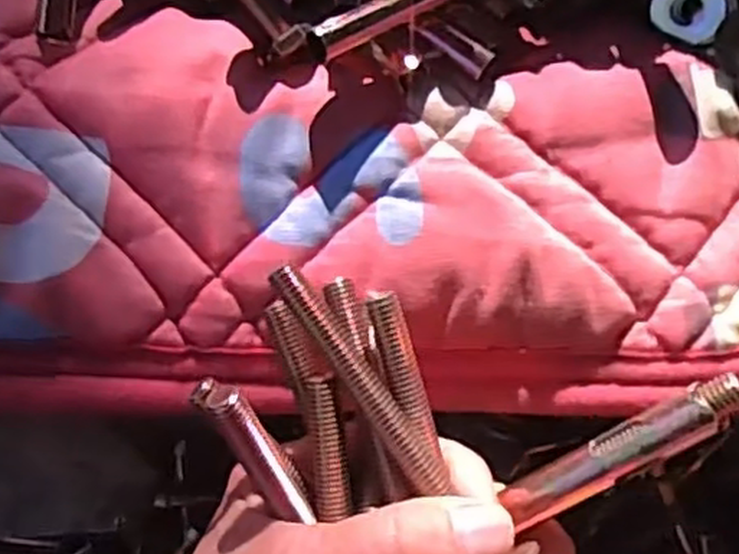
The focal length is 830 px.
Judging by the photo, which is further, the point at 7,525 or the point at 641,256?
the point at 7,525

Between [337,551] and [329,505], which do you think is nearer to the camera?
[337,551]

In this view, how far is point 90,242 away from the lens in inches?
9.93

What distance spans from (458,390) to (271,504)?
7.8 cm

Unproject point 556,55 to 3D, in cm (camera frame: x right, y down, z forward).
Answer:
(6.3, -7.6, 28.7)

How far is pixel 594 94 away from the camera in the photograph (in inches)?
10.94

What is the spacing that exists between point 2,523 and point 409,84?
497 mm

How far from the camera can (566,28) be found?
0.976 feet

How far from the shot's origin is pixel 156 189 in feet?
0.842

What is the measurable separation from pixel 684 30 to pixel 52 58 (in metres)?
0.219

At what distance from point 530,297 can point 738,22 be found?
0.122 metres

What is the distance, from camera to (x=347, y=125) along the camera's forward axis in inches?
10.65

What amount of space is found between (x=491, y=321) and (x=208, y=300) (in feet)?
0.293

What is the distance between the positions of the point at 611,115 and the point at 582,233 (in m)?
0.041

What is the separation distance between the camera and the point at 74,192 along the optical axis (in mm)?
254

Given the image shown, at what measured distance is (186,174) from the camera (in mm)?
256

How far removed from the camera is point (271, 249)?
25.9cm

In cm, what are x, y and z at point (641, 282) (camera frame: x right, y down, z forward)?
(8.5, 0.1, 27.1)

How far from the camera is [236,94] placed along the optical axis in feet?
0.849

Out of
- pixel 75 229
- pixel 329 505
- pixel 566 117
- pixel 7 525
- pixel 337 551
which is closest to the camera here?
pixel 337 551

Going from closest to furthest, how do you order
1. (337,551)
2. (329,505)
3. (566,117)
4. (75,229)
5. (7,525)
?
(337,551)
(329,505)
(75,229)
(566,117)
(7,525)

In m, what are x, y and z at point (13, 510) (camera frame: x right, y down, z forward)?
(-0.258, 0.169, 0.594)

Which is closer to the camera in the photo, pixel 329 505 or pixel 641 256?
pixel 329 505
